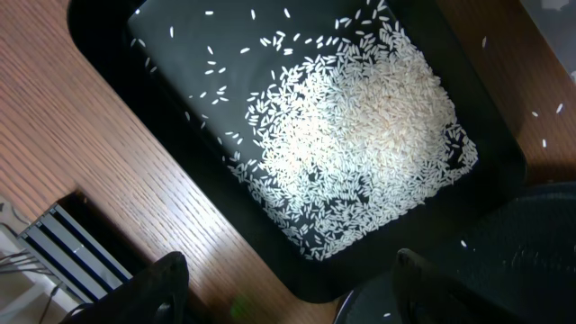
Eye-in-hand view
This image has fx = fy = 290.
[INFO] measured depth of the spot at x=71, y=121 (m): 0.236
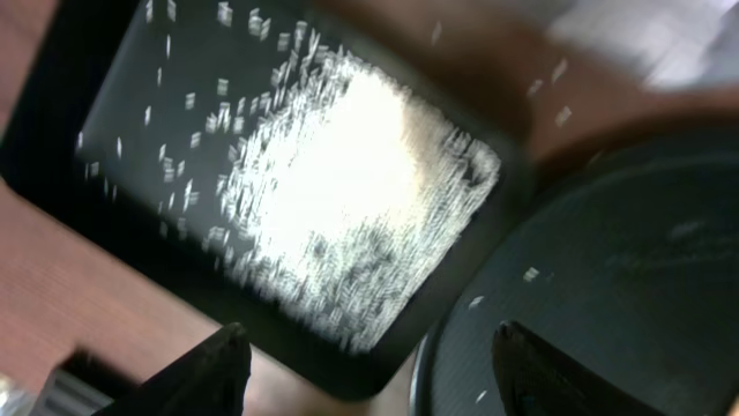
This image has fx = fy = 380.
[INFO] measured depth of the spot at x=318, y=302 (m): 0.262
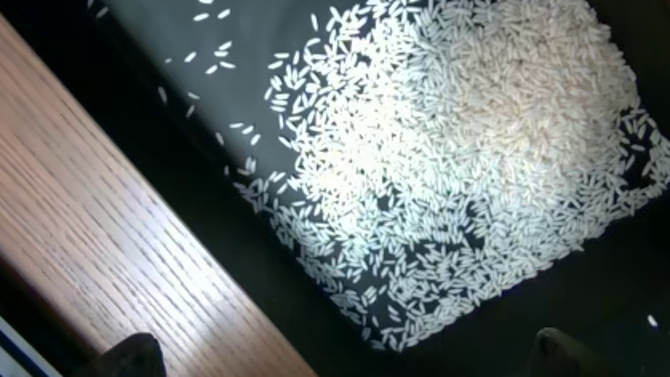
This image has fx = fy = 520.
[INFO] measured depth of the spot at x=517, y=198 (m): 0.233
